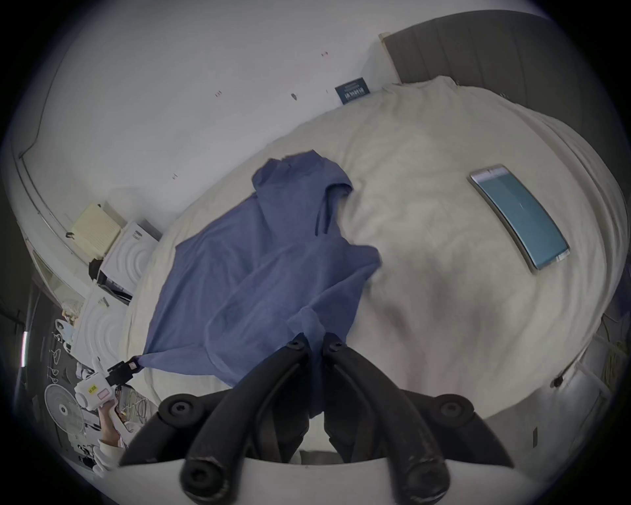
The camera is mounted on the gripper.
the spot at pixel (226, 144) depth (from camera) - 95 cm
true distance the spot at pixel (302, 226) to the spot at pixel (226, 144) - 105 cm
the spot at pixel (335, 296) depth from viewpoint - 15 cm
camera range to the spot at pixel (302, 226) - 29 cm
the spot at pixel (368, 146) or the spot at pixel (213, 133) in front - The spot at pixel (368, 146)
